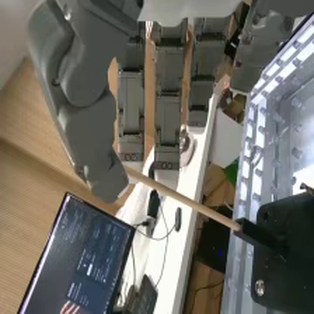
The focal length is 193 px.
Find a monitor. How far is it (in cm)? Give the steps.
Position in the image: (77, 260)
Endpoints: (42, 253), (119, 284)
Size in pixels = √((119 − 42)² + (284 − 253)²) = 83 px
True size ≈ 32.4 cm
Distance from the camera = focal length × true size / size in pixels = 193 × 32.4 / 83 = 75.3 cm
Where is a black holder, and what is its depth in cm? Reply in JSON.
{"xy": [281, 246], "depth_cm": 16.0}
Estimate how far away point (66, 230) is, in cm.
79.9
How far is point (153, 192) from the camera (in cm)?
96.9
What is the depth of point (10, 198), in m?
2.27
